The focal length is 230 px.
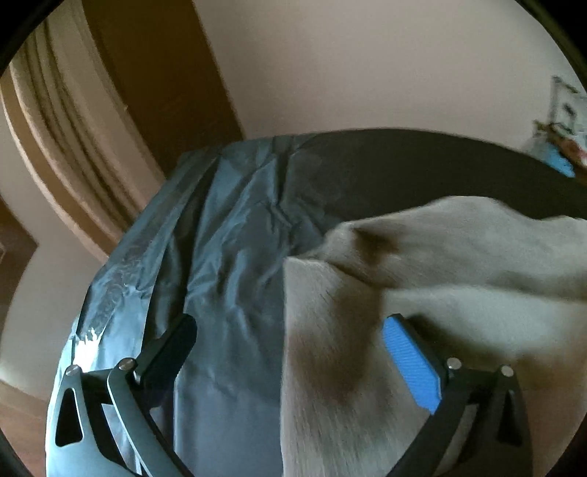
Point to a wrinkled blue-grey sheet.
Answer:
(227, 264)

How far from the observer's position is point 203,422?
0.124 metres

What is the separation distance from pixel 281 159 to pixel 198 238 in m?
0.148

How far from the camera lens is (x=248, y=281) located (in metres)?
0.189

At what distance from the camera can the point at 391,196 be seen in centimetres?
20.5

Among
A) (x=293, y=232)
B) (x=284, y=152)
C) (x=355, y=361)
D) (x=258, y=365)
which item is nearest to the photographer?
(x=355, y=361)

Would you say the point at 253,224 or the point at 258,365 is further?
the point at 253,224

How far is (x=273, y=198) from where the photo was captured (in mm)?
242

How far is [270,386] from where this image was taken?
13.4 centimetres

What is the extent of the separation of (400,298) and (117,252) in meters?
0.355

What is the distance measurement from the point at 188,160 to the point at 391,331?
1.392 feet

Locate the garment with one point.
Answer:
(422, 279)

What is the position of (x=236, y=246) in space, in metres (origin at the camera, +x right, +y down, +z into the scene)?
(-0.055, 0.001, 0.215)

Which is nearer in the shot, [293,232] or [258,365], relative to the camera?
[258,365]

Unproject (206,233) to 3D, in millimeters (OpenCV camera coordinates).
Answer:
(-98, -13, 243)

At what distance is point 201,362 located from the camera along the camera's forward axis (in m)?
0.158

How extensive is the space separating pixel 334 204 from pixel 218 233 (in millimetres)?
127

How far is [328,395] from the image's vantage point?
9.5 centimetres

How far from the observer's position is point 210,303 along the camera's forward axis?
0.185 metres
